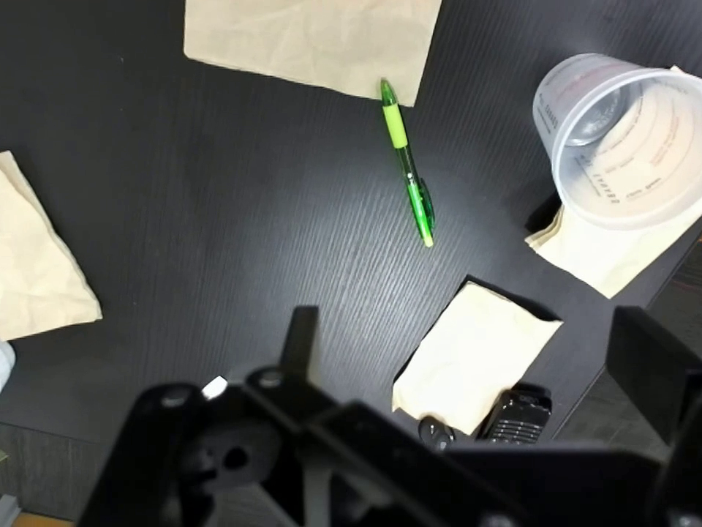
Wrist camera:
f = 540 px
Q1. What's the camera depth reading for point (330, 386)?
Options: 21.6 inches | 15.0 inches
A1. 21.6 inches

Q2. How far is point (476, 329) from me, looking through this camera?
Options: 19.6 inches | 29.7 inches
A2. 19.6 inches

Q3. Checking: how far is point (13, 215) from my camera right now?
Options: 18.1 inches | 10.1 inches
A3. 18.1 inches

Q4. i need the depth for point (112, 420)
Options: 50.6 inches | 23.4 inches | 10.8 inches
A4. 23.4 inches

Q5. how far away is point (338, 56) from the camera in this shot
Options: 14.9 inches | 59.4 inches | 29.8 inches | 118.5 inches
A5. 14.9 inches

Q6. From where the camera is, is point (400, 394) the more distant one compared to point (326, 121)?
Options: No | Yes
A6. Yes

